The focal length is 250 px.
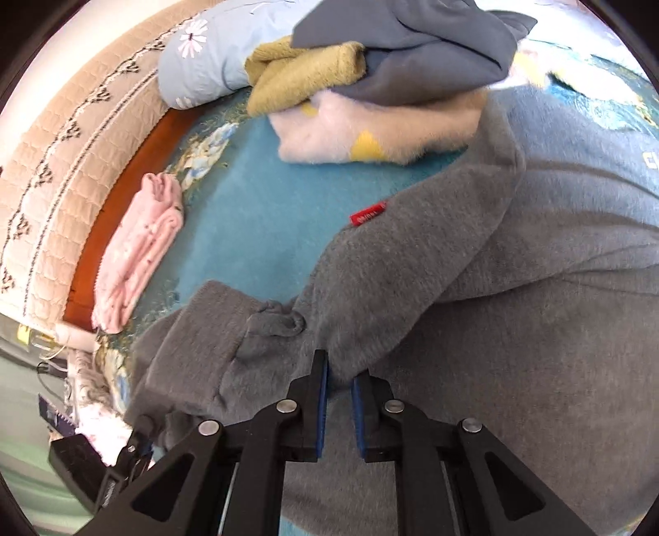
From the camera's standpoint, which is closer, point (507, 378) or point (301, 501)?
point (507, 378)

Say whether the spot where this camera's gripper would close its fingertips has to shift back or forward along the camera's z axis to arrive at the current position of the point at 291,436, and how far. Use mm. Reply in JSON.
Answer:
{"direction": "back", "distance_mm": 63}

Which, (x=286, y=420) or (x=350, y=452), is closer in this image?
(x=286, y=420)

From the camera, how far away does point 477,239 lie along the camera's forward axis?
0.353 ft

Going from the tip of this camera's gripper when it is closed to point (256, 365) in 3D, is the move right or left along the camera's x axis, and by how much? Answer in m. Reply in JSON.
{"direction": "left", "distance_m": 0.047}

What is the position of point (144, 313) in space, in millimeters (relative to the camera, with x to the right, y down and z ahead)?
(-316, 40, 336)

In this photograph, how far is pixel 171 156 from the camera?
2.089 feet

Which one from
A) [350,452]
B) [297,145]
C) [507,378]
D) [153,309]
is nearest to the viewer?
[507,378]

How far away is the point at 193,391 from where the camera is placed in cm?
13.5

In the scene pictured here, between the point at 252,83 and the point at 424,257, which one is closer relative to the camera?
the point at 424,257

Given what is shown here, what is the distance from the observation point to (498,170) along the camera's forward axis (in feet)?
0.352

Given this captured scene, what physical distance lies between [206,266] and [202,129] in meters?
0.585

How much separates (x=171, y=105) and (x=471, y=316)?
1012 millimetres

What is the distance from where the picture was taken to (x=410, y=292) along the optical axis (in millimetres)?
108

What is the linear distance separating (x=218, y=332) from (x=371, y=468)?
0.127m

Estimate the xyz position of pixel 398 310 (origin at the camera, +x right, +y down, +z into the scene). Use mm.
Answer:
(28, 9, 107)

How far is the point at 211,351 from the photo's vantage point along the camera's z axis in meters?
0.142

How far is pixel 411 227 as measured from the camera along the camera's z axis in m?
0.115

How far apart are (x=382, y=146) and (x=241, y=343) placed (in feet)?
0.565

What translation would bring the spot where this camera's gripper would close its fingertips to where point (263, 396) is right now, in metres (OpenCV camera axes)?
(-0.041, 0.025, 0.003)

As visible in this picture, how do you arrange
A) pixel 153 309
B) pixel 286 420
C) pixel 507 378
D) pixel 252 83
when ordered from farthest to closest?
1. pixel 252 83
2. pixel 153 309
3. pixel 507 378
4. pixel 286 420

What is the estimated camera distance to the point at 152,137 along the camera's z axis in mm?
578

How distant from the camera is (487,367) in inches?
4.55

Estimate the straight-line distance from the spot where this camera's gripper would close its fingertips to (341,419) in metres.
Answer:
0.042

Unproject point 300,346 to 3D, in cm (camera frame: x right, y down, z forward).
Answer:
(-1.9, 3.2, 13.9)

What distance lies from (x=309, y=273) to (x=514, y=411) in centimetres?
16.9

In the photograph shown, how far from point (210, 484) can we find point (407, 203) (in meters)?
0.141
